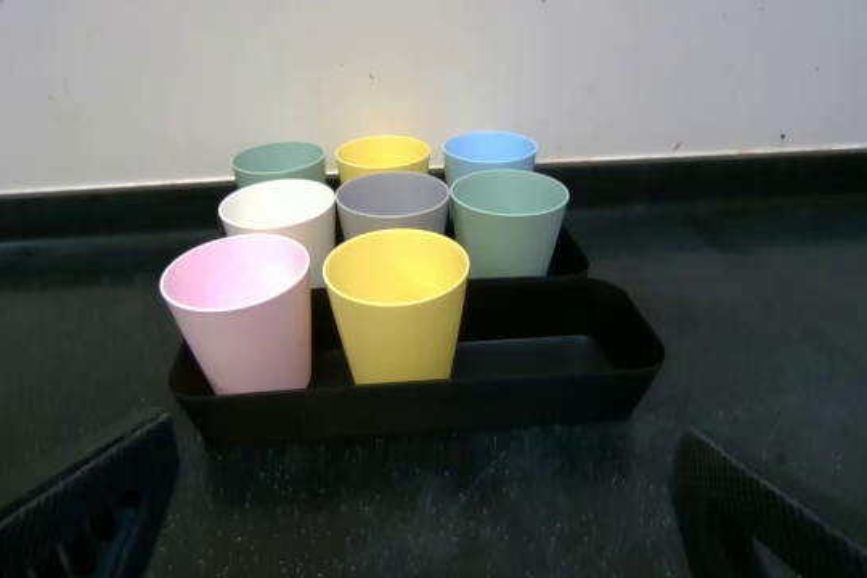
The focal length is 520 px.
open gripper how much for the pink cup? Approx. 0.067 m
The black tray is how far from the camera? Approx. 0.330 m
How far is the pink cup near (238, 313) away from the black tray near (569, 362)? Approx. 0.206 m
